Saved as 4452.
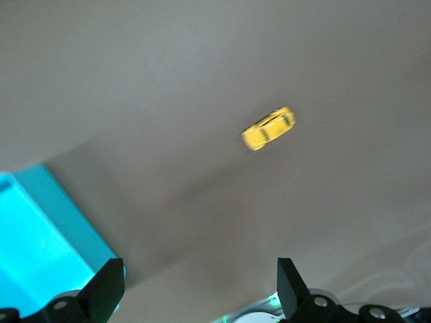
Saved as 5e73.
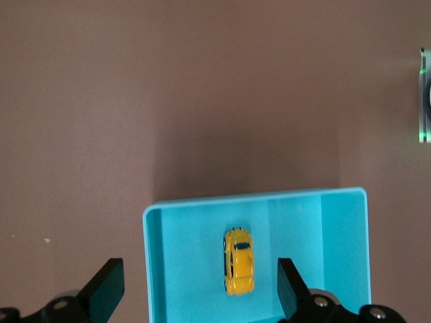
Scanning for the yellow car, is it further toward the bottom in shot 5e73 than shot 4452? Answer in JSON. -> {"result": "yes"}
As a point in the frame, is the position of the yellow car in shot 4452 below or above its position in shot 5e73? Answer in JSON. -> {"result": "above"}
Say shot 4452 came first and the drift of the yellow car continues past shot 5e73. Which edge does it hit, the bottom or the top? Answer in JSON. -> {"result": "the bottom"}
